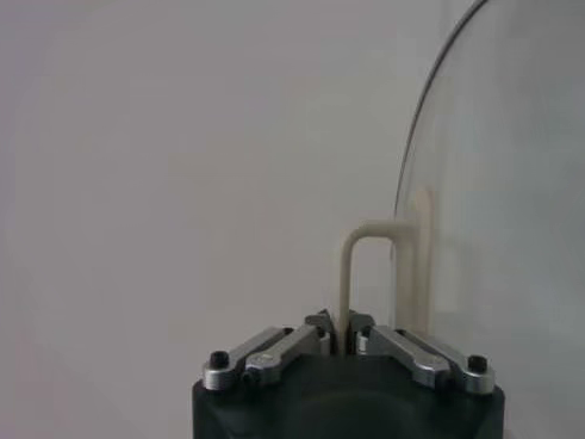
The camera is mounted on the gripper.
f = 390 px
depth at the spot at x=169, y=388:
66 centimeters
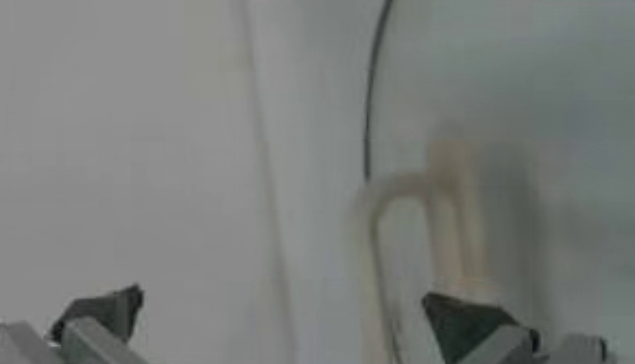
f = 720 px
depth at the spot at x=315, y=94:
48 centimeters
